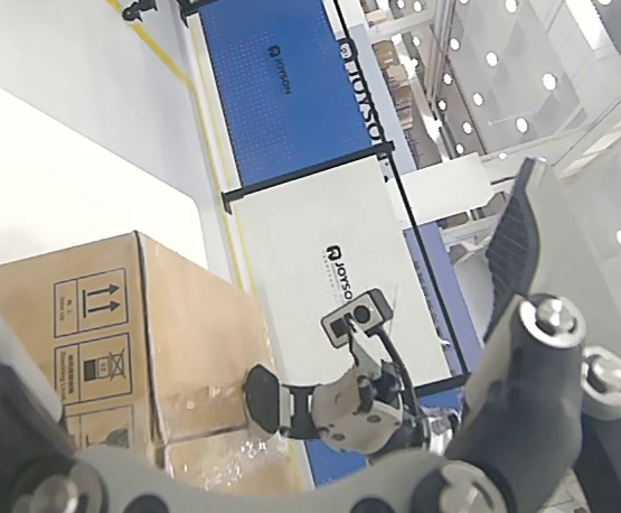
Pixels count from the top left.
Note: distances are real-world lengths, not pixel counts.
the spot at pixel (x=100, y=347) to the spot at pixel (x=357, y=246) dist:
10 feet
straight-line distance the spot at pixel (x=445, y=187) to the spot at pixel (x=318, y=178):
7 feet
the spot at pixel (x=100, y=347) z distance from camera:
1 foot
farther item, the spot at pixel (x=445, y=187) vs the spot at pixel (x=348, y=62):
the spot at pixel (x=445, y=187)
